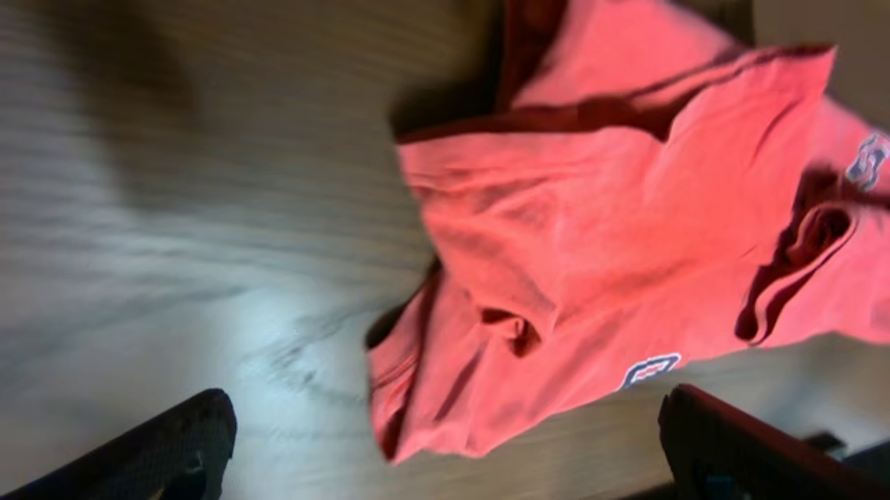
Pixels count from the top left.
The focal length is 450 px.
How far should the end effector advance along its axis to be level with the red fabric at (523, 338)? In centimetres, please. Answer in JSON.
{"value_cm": 10.9}
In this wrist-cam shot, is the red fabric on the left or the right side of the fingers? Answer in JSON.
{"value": "right"}
